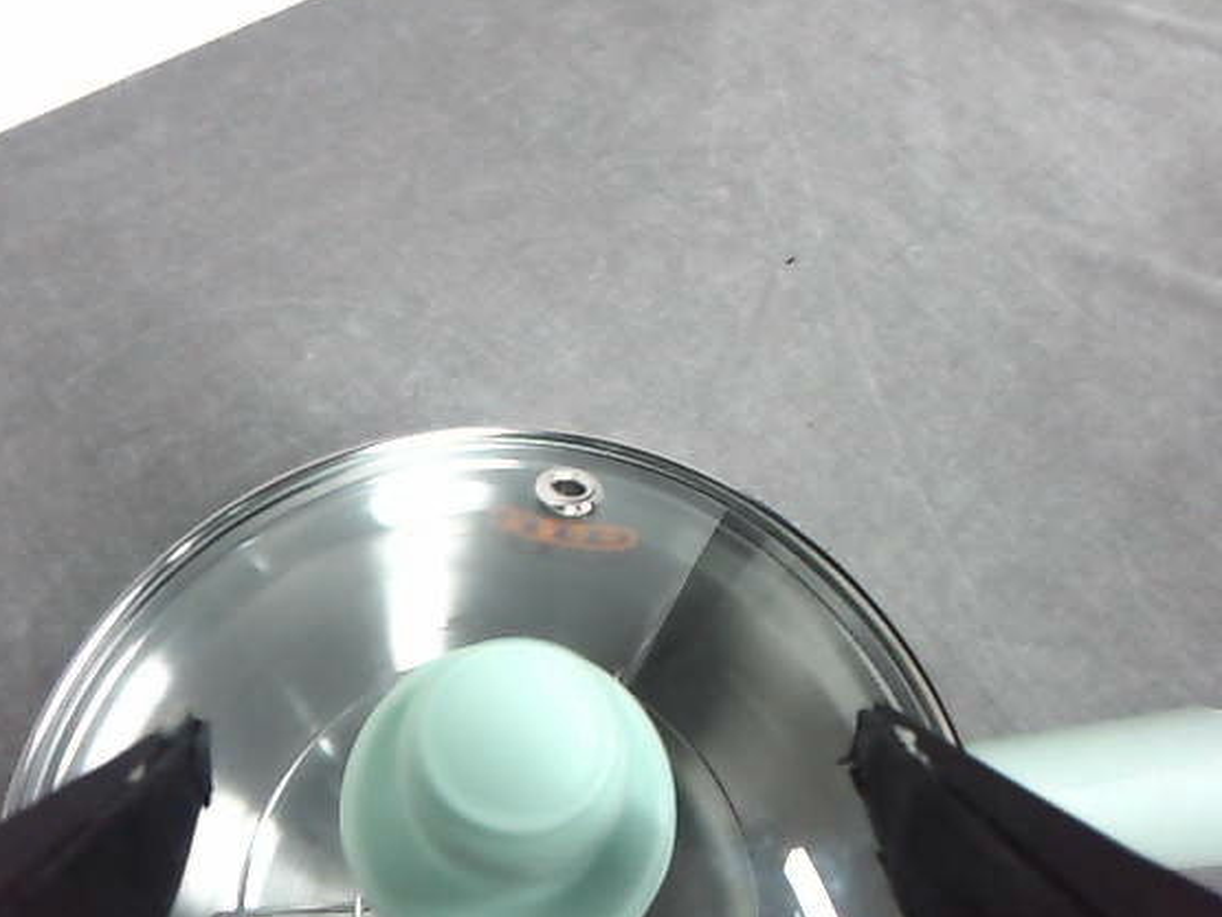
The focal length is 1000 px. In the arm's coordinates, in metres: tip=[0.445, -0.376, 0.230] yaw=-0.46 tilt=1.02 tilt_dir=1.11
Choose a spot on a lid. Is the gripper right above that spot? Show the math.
Lid: pixel (453, 612)
Where the gripper would land: (542, 767)
Offset right in the image ≈ -0.017 m
Offset up in the image ≈ 0.055 m
Image right, in the arm's axes = (cos(yaw), sin(yaw)) = (cos(-0.46), sin(-0.46)) = (0.896, -0.444)
Image up, in the arm's axes = (-sin(yaw), cos(yaw)) = (0.444, 0.896)
Move = offset right · image right + offset up · image up = -0.017 · (0.896, -0.444) + 0.055 · (0.444, 0.896) = (0.009, 0.057) m
New position = tip + move = (0.445, -0.376) + (0.009, 0.057) = (0.454, -0.319) m
Distance to move = √(0.009² + 0.057²) = 0.058 m
Lined up (within 0.02 m)? 0.058 ≥ 0.02, so no
